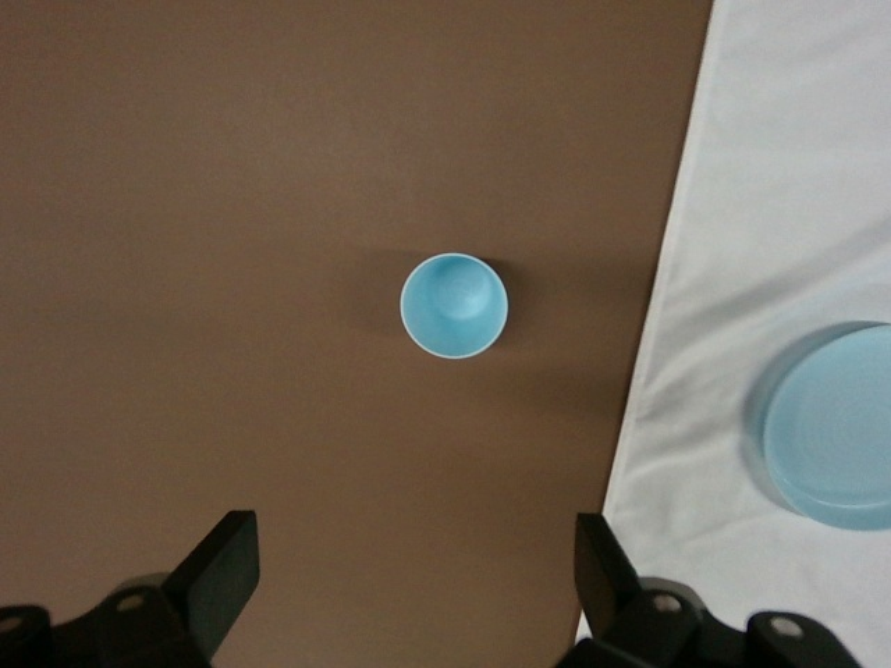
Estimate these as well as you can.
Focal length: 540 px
What's the along-axis gap between the gripper tips and the blue plate at (x=827, y=420)?
Answer:
Approximately 0.297 m
The blue cup at (x=453, y=305): nearer than 0.77 m to the end effector's fingertips?
Answer:
Yes
How far laterally do the gripper fingers have to travel to be aligned with the blue plate at (x=827, y=420)?
Answer:
0.336 m right
